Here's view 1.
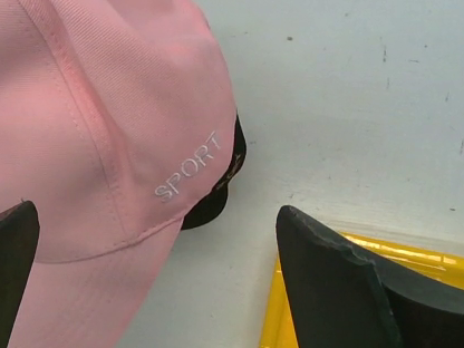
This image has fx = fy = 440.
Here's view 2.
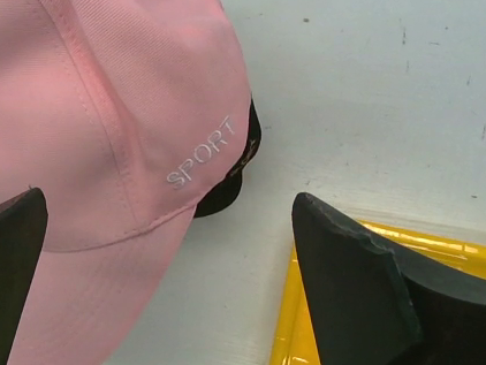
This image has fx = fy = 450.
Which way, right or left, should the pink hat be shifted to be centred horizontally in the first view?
Right
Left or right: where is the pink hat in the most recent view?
Left
